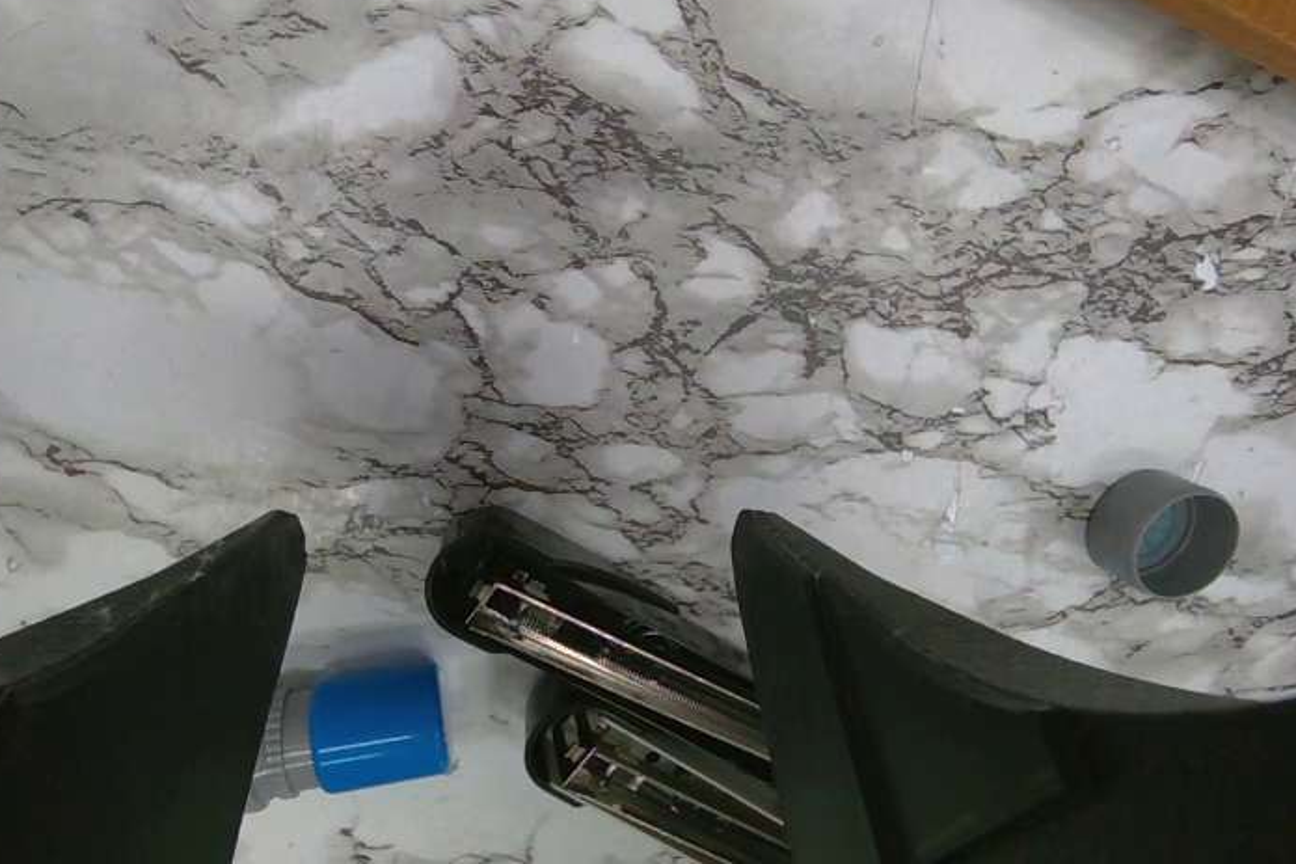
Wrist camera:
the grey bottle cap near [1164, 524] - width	4 cm
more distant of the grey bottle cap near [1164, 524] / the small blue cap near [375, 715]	the grey bottle cap
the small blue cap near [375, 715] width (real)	3 cm
